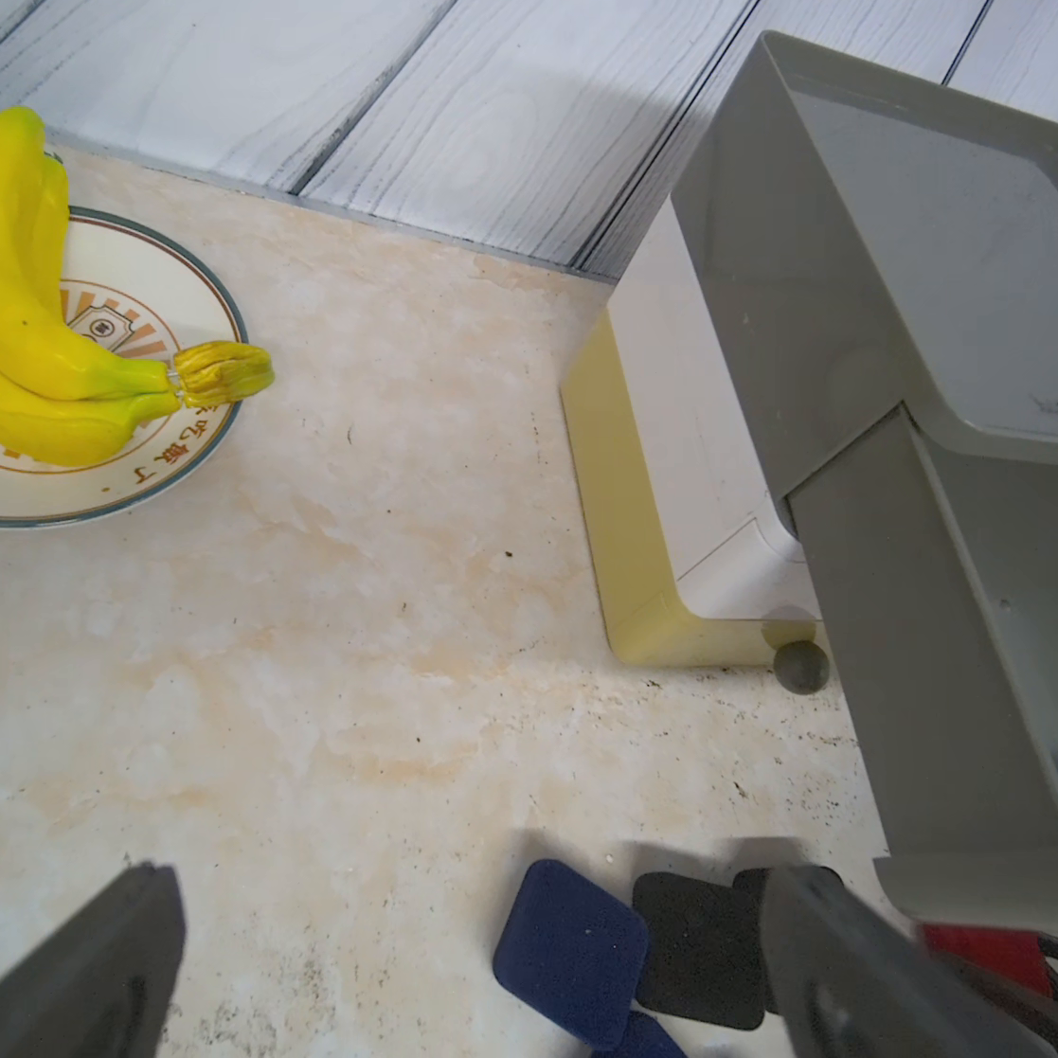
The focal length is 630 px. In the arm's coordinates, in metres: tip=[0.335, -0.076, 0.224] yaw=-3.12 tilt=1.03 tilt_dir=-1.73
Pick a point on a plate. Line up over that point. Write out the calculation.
Plate: at (144, 302)
Spot straight below the gripper: (310, 907)
Offset right in the image ≈ -0.126 m
Offset up in the image ≈ 0.284 m
Image right, in the arm's axes = (cos(yaw), sin(yaw)) = (cos(-3.12), sin(-3.12)) = (-1.000, -0.022)
Image up, in the arm's axes = (-sin(yaw), cos(yaw)) = (0.022, -1.000)
Move = offset right × image right + offset up × image up = -0.126 × (-1.000, -0.022) + 0.284 × (0.022, -1.000) = (0.132, -0.281) m
Target = tip + move = (0.335, -0.076) + (0.132, -0.281) = (0.467, -0.357) m
Distance to move = √(0.132² + (-0.281)²) = 0.310 m
Lined up to begin with (within 0.02 m)? 0.310 ≥ 0.02, so no
